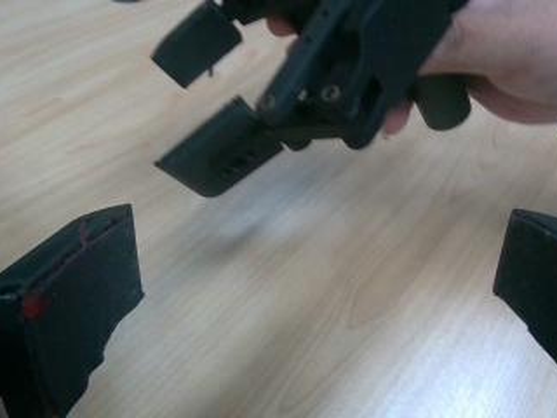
Q1. What's the distance to the surface at [159, 384] from the camera position in millimetres? Leave out the unit.
A1. 195

Q2. Give the depth of the surface at [503, 129] relative to the camera. Use millimetres. Leave out the unit.
A2. 323

Q3. Along the viewing direction, how far away is the surface at [479, 199] in millimetres? Leave out the unit.
A3. 278

Q4. Find the distance between the surface at [275, 148] and the camera. Use millimetres. Leave out the unit.
A4. 129

Q5. What's the camera's distance to the surface at [204, 354] in millimetres? Leave out the unit.
A5. 205

Q6. Guess how far the surface at [87, 162] is from the lens. Use millimetres. Leave out the unit.
A6. 272

